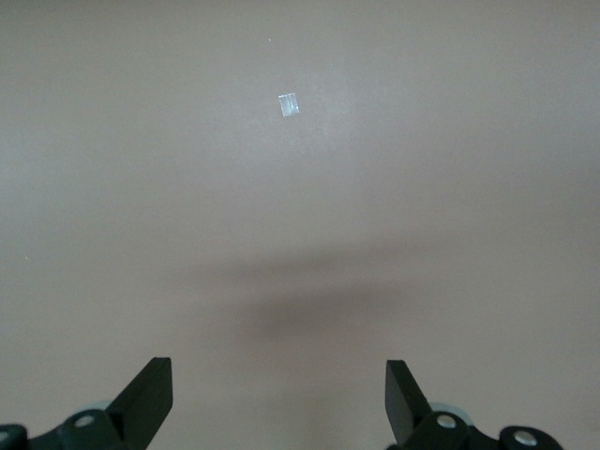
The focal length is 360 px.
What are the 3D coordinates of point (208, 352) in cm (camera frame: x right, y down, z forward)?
(-15.0, 19.7, 57.7)

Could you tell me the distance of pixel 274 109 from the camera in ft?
1.693

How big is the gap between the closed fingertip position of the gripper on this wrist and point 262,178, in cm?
39.5

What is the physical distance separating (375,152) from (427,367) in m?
0.344

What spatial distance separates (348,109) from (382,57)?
8.3cm

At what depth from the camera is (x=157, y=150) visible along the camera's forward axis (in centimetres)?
52.9

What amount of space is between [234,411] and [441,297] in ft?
1.240

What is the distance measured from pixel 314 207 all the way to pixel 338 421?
35.2 cm

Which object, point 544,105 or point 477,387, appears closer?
point 544,105

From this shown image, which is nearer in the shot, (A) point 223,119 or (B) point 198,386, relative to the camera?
(A) point 223,119

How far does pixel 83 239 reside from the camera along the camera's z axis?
554 mm

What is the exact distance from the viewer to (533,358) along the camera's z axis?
564 millimetres

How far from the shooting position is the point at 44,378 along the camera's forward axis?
0.592 m

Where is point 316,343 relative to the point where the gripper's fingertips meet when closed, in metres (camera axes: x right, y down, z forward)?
(0.031, 0.117, 0.405)

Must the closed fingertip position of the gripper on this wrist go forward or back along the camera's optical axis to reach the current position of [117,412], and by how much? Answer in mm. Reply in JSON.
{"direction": "back", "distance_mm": 51}

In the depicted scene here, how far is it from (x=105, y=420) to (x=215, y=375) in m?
0.518

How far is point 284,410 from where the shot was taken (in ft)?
1.933

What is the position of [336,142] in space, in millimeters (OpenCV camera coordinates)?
(48, -125, 521)

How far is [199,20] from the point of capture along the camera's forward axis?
50.0 centimetres

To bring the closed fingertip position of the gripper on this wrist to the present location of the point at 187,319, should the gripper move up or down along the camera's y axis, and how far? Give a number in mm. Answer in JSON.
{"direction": "down", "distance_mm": 79}

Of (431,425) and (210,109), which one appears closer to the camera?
(431,425)

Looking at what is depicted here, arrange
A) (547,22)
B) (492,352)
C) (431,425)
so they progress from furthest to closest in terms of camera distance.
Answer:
1. (492,352)
2. (547,22)
3. (431,425)

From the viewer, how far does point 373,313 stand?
55.9 cm

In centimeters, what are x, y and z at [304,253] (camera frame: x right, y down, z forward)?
(0.2, 3.7, 54.8)

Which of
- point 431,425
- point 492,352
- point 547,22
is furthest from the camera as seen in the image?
point 492,352

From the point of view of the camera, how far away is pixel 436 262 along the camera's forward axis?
0.544 metres

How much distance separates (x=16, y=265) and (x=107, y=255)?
14.8 centimetres
